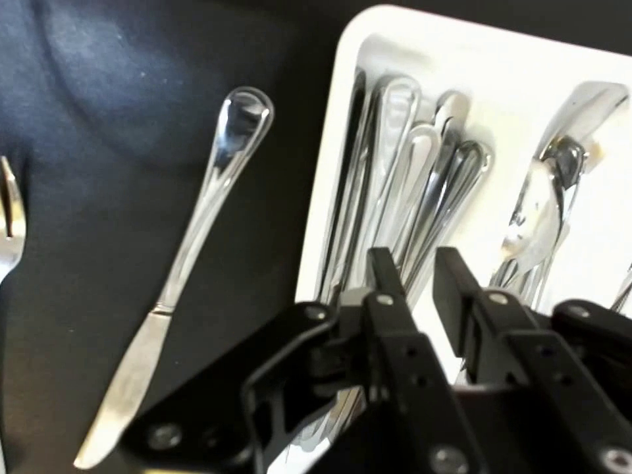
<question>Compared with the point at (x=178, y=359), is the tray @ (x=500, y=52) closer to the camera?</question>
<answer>Yes.</answer>
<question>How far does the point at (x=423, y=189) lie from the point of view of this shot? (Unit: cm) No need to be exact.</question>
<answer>About 24cm.</answer>
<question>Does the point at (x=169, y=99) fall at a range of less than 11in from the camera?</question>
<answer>Yes.</answer>
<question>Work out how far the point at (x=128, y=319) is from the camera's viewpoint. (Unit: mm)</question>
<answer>About 249mm.</answer>
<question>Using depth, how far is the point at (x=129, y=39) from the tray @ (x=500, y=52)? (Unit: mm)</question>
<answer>About 155mm.</answer>
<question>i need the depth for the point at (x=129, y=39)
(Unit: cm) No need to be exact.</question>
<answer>About 20cm.</answer>
